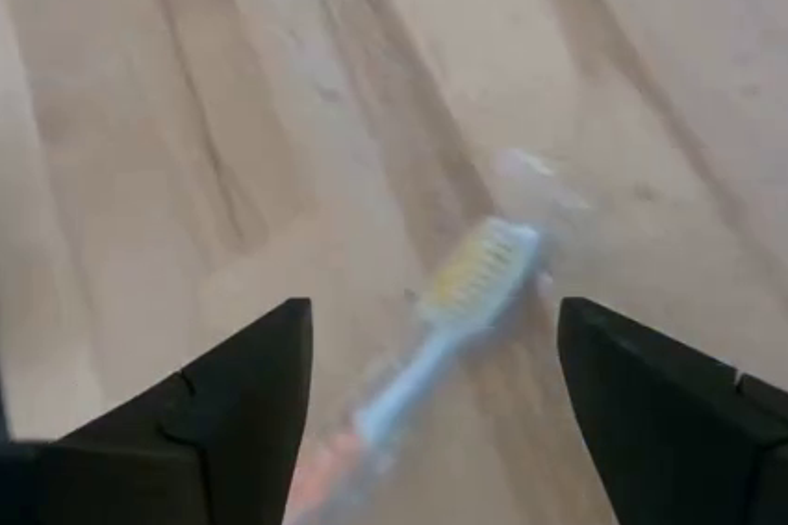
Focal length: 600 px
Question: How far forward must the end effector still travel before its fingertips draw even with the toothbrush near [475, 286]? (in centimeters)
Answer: About 4.1 cm.

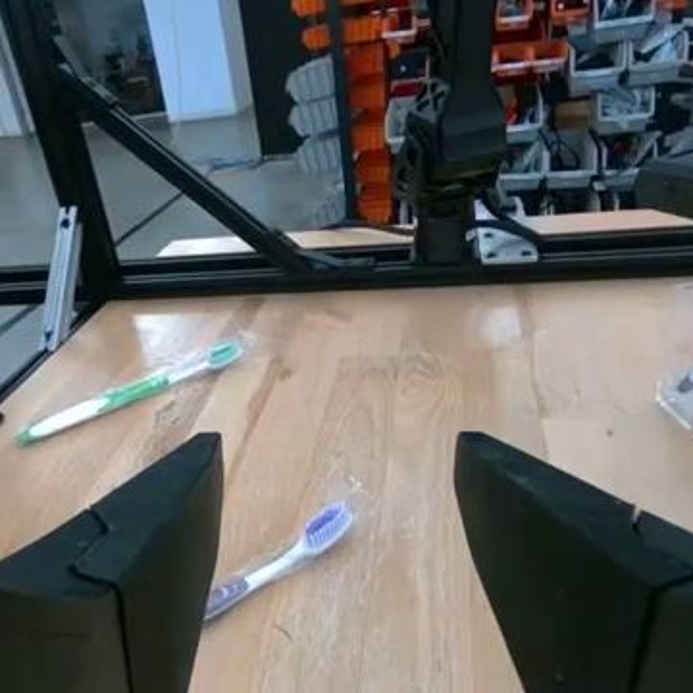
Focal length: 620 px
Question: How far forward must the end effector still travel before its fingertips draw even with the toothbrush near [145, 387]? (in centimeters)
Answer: About 35.8 cm.

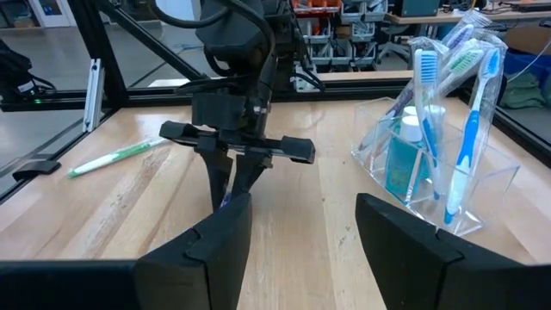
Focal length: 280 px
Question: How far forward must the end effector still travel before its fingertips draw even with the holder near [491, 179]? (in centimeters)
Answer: About 17.9 cm.

